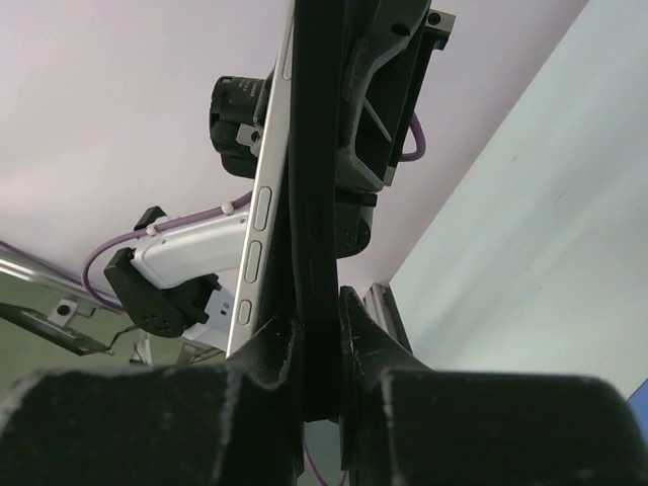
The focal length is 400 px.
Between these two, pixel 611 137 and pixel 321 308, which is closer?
pixel 321 308

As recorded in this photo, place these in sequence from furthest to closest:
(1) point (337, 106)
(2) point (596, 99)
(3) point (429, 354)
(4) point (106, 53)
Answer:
(4) point (106, 53), (3) point (429, 354), (2) point (596, 99), (1) point (337, 106)

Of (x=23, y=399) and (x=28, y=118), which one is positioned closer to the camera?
(x=23, y=399)

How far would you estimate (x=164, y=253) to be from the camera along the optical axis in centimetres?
38.0

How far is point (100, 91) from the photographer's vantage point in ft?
2.194

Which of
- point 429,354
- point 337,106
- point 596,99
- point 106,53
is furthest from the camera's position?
point 106,53

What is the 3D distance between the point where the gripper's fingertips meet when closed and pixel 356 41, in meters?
0.104

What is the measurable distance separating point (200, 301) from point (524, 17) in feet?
2.246

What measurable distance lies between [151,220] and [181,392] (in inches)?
17.04

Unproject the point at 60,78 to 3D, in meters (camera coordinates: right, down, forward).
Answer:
(-0.450, -0.281, 0.656)

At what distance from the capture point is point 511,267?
48.7 cm

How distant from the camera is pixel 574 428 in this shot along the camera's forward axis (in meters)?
0.031

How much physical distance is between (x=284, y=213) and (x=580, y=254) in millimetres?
399

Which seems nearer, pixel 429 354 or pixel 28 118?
pixel 429 354

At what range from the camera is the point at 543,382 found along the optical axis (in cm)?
3.3

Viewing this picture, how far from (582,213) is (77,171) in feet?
2.657

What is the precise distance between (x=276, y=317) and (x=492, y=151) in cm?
62.5

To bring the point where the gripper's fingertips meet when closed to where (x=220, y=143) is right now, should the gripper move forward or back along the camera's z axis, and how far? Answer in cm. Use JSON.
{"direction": "forward", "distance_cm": 13.2}

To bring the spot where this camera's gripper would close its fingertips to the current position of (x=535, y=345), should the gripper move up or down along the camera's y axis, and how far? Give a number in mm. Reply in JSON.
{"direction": "down", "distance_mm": 87}

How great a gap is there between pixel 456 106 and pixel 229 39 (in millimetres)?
410

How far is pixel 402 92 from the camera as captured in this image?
0.194 m

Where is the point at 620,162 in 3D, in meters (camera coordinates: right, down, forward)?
(0.300, -0.086, 0.403)

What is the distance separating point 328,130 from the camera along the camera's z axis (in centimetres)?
9.6

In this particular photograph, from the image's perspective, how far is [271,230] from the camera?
107 mm

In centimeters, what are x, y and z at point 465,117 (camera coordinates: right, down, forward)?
(25.2, -23.6, 72.6)

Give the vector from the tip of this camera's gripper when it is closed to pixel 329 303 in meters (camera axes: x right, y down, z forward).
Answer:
(0.001, -0.002, -0.044)

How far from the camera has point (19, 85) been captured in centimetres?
65.8
